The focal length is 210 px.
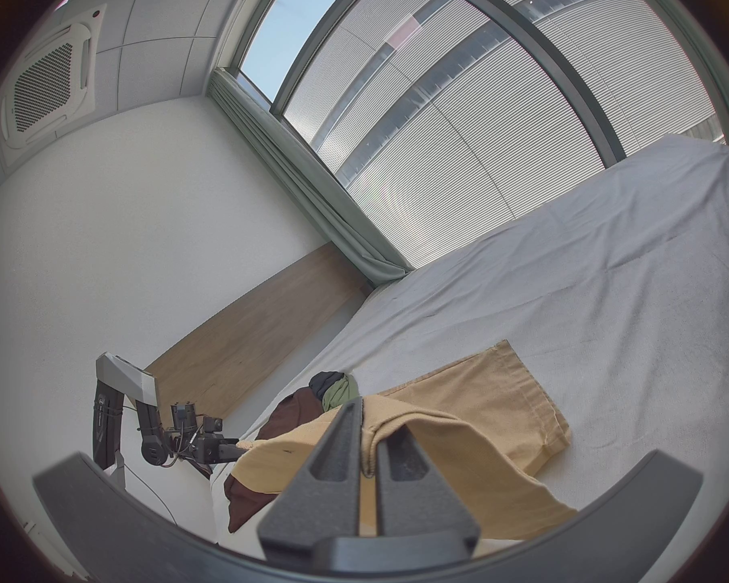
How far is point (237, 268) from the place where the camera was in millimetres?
1046

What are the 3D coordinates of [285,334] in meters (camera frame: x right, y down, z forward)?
(-0.417, 0.226, 1.047)

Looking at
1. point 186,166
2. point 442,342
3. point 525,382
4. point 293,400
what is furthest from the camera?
point 186,166

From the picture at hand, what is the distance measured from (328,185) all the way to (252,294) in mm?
796

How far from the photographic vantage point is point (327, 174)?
47.60 inches

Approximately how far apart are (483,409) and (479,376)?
64 millimetres

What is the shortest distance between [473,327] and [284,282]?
1.023 metres

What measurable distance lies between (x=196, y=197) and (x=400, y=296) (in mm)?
1349

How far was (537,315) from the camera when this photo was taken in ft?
1.048

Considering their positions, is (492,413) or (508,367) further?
(508,367)

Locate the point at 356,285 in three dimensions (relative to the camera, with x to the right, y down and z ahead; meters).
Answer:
(-0.054, -0.045, 1.454)

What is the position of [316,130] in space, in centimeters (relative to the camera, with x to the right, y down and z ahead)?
(-34.2, -113.9, 123.6)

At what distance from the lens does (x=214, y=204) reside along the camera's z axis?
3.503 feet

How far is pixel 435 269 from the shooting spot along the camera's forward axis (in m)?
1.001

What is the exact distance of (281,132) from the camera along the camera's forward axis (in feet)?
3.794

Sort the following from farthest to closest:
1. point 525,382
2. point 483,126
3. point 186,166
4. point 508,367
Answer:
point 186,166 → point 483,126 → point 508,367 → point 525,382

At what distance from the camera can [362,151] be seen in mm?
1160

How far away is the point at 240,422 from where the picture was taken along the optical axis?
0.757 meters

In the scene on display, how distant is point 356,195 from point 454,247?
2.345ft

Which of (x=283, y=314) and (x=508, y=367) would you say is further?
(x=283, y=314)

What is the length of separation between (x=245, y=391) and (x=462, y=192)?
4.796ft

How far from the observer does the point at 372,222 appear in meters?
1.270

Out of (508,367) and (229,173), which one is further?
(229,173)
